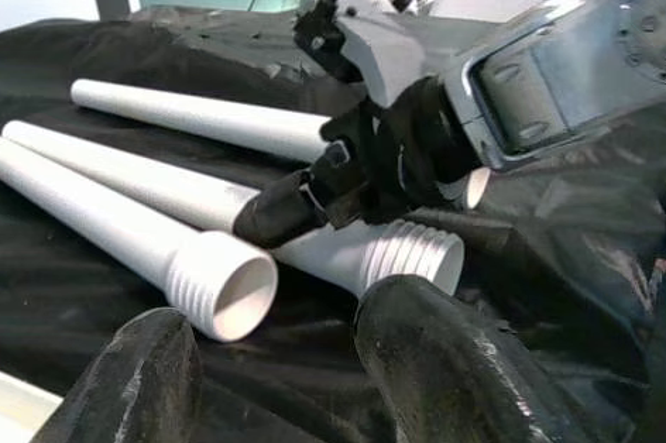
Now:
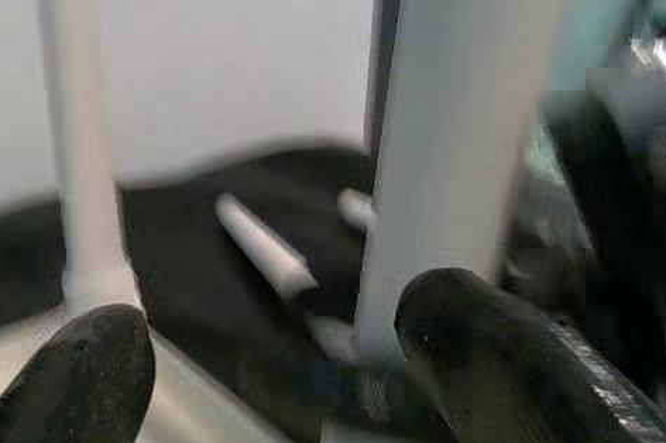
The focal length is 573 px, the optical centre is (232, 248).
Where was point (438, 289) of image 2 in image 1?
on the gripper
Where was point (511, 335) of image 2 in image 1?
on the gripper
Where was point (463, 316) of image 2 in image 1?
on the gripper
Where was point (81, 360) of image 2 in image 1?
on the gripper
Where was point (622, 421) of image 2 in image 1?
on the gripper
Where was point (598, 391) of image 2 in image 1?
on the gripper
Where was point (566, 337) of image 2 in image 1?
on the gripper
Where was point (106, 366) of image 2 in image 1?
on the gripper
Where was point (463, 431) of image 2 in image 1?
on the gripper
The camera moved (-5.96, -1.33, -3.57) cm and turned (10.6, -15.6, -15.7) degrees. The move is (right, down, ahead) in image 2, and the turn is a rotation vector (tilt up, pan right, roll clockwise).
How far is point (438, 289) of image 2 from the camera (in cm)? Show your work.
In image 1: it moves with the camera, so can't triangulate
Depth ≈ 9.6 cm
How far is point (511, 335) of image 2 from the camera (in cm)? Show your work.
In image 1: it moves with the camera, so can't triangulate
Depth ≈ 7.5 cm
